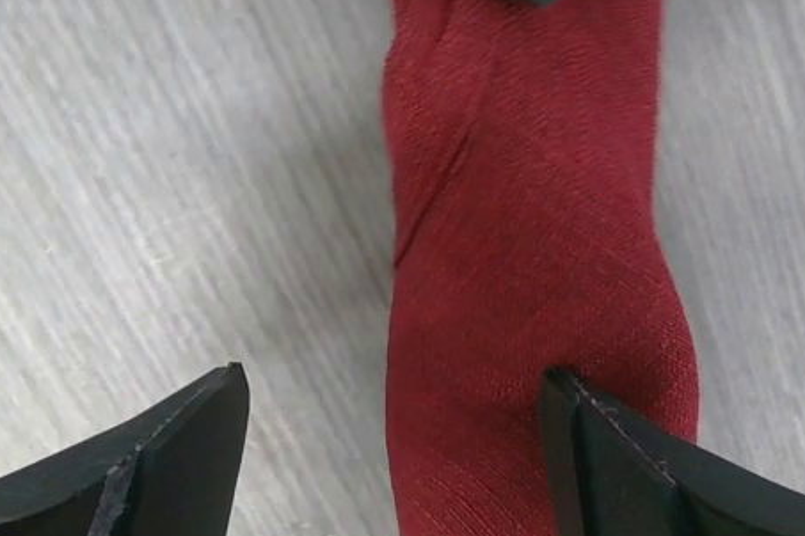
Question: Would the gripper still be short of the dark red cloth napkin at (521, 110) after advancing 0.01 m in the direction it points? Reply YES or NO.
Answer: YES

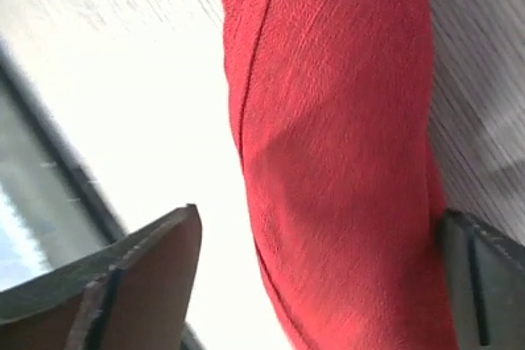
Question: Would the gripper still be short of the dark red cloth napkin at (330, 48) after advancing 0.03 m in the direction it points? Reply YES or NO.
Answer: NO

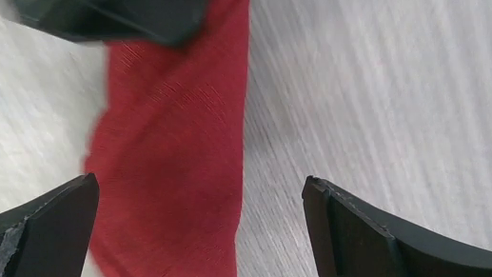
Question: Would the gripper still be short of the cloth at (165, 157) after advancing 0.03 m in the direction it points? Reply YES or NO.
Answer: NO

